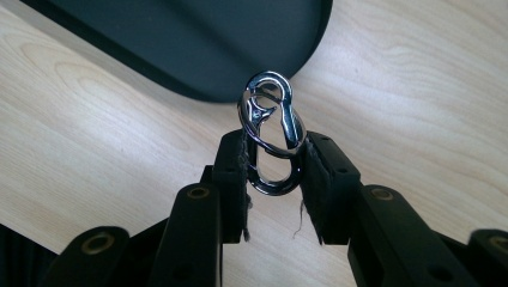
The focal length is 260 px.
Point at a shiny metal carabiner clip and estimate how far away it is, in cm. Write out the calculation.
Position in the image: (254, 114)
Edge pixels: (264, 72), (283, 193)
Span in the image = sqrt((283 - 264)^2 + (193 - 72)^2) = 122 px
Actual span: about 4.6 cm
Depth = focal length * actual span / span in the image = 260 * 4.6 / 122 = 9.8 cm
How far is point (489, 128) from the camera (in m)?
0.213
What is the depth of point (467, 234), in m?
0.218
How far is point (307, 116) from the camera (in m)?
0.210
